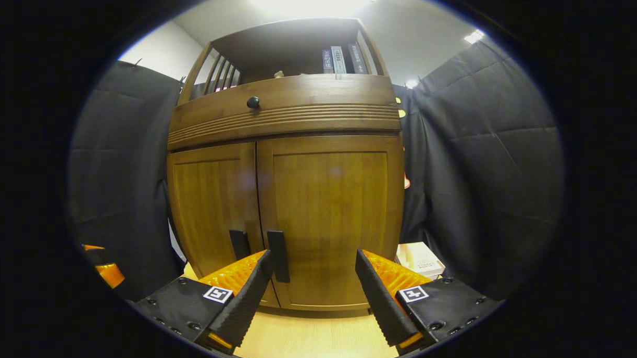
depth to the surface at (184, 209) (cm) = 32.5
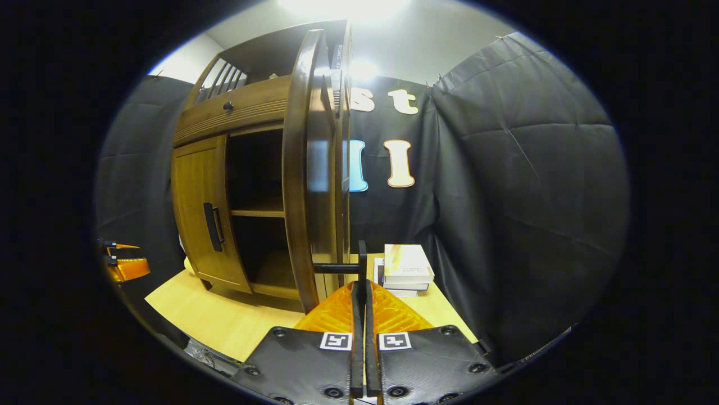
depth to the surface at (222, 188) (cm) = 34.1
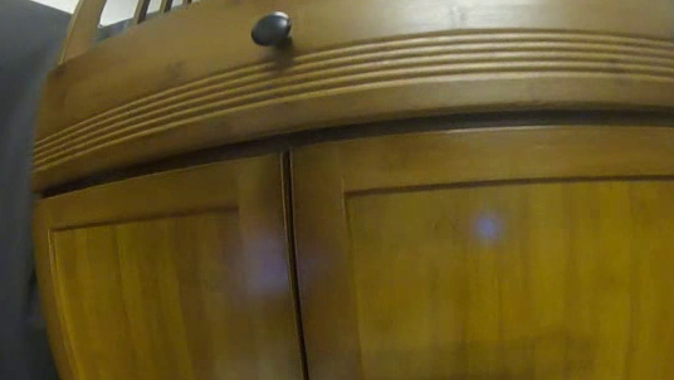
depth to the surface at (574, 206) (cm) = 19.0
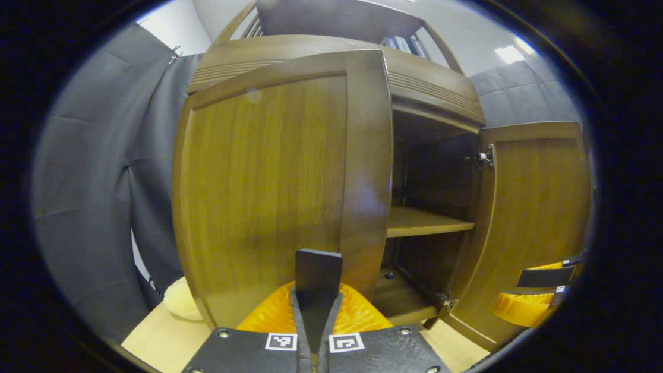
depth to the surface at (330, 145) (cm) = 16.1
